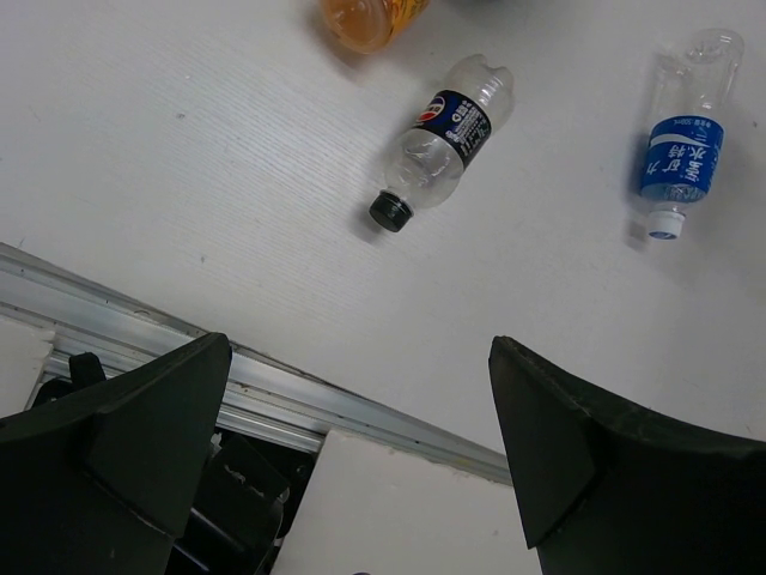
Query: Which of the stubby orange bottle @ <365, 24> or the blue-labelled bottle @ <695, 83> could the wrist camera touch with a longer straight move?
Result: the blue-labelled bottle
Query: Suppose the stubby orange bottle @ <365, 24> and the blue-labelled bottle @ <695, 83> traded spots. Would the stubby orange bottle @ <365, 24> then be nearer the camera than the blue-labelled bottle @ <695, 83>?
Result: no
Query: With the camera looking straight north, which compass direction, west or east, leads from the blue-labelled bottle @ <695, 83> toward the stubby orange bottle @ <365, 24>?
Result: west
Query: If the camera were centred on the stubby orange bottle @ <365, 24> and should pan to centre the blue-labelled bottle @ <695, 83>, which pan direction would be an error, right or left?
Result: left
